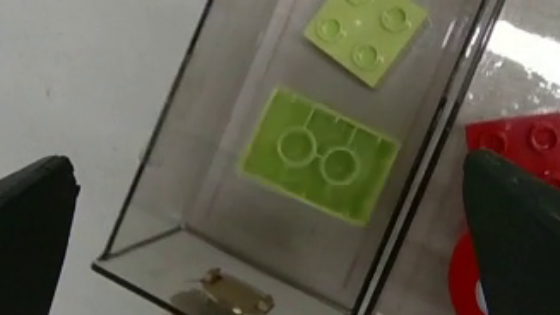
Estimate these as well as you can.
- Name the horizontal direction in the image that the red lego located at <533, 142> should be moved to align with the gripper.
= left
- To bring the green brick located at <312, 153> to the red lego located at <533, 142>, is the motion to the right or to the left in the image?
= right
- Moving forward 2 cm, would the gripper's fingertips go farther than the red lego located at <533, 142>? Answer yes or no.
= No.
